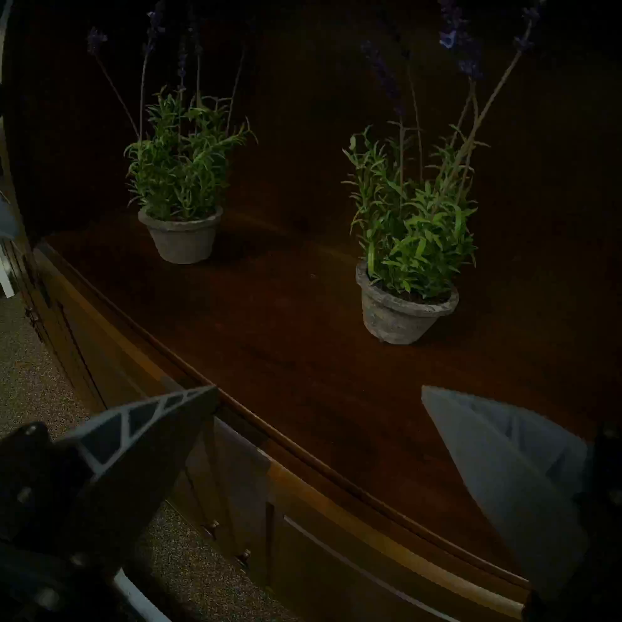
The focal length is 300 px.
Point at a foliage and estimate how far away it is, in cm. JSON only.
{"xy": [179, 167], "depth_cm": 32.0}
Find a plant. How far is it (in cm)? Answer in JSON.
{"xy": [416, 240], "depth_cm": 23.6}
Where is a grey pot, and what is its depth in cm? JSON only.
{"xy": [396, 320], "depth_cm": 27.7}
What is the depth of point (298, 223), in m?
0.474
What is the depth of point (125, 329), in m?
0.280
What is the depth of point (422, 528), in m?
0.170
